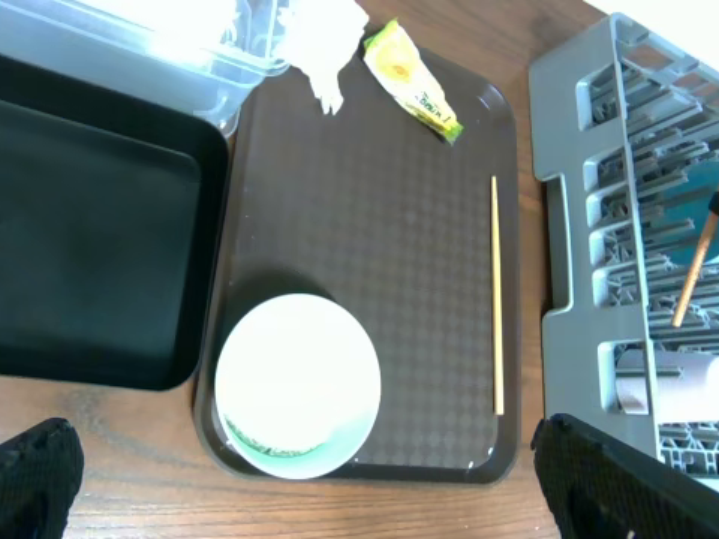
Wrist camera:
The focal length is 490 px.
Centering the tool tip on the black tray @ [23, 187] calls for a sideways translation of 18.4 cm left.
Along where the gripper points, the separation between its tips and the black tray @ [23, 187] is 23.4 cm.
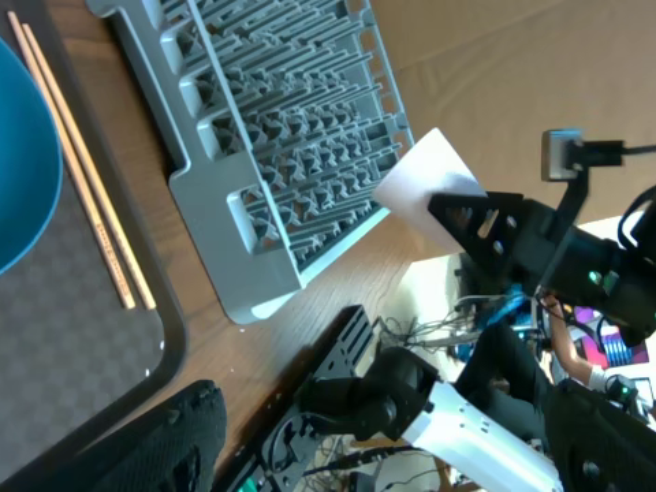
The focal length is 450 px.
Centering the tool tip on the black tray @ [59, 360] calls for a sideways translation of 23.0 cm left.
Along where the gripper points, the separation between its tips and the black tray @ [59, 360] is 17.2 cm.
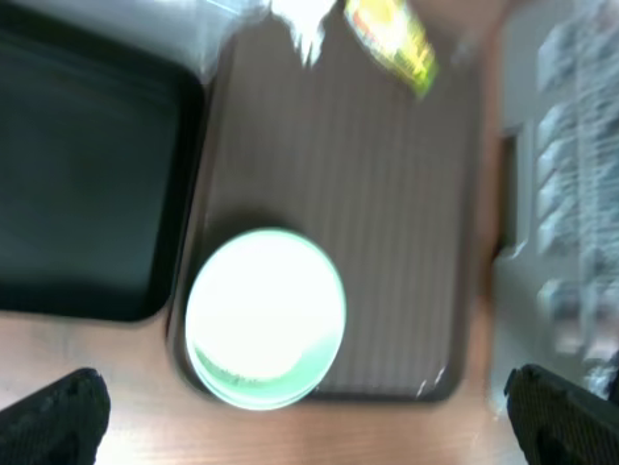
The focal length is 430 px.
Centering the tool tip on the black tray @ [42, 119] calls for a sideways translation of 17.8 cm left.
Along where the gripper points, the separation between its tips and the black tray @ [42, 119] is 22.2 cm.
